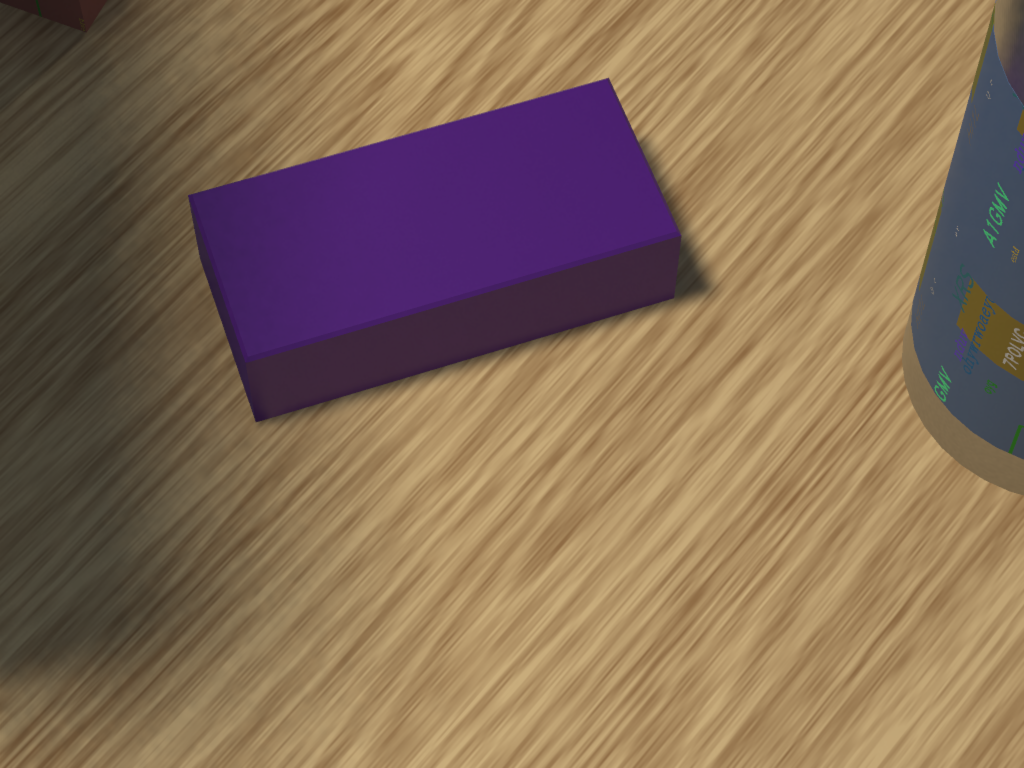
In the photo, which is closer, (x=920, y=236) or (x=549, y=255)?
(x=549, y=255)

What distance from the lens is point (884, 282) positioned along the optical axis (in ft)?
1.848

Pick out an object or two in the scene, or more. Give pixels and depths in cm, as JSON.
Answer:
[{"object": "block", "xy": [435, 247], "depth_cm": 53.5}]

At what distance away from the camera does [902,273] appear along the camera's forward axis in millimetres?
565

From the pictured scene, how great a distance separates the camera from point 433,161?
0.546 meters

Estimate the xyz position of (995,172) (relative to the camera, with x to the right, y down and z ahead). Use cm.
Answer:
(9.1, -4.0, 46.3)

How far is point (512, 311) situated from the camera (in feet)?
1.773

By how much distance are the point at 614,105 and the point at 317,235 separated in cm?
7.4

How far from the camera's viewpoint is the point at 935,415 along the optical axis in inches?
21.12

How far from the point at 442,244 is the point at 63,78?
4.59 inches

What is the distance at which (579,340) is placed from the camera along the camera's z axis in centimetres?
55.5

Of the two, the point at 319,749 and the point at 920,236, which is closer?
the point at 319,749

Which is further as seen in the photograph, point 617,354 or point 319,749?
point 617,354

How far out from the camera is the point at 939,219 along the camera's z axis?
1.661 feet

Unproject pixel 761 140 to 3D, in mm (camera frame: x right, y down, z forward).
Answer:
(59, -58, 583)

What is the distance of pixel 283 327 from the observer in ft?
1.720

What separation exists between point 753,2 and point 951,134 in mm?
60

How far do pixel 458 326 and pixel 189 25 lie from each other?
11.8 cm
